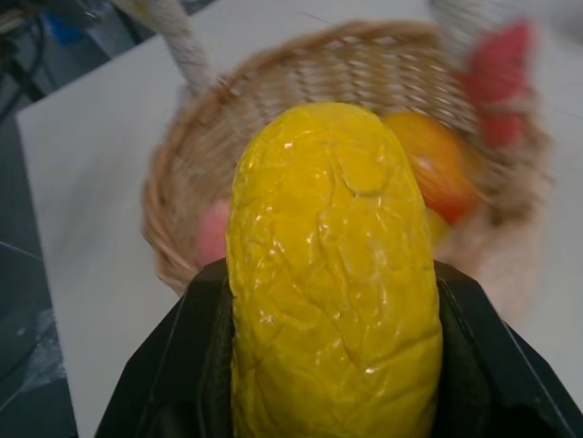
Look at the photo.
Q1. What's the spatial distance between the spot at pixel (x=252, y=182) and the spot at pixel (x=190, y=119)?
A. 19.9 centimeters
B. 43.0 centimeters
A1. A

Q2. Give the depth of the spot at pixel (x=252, y=182) relative to the camera.
A. 7.8 centimeters
B. 4.2 centimeters
A2. A

Q3. how far is the spot at pixel (x=177, y=21) from the spot at pixel (x=174, y=31) in real life
A3. 0.6 centimeters.

Q4. The spot at pixel (x=177, y=21) — depth?
A. 23.4 centimeters
B. 36.1 centimeters
A4. A

Q5. Depth comparison between the spot at pixel (x=338, y=369) and the spot at pixel (x=174, y=31): which is farther?
A. the spot at pixel (x=338, y=369)
B. the spot at pixel (x=174, y=31)
A5. B

Q6. how much behind the spot at pixel (x=234, y=257) is the spot at pixel (x=424, y=120)
A. 40.5 centimeters
B. 19.5 centimeters
A6. B

Q7. How far is the spot at pixel (x=190, y=119) from where the picture was taken?
A. 5.6 centimeters
B. 12.1 centimeters
C. 26.1 centimeters
D. 56.4 centimeters
A7. C

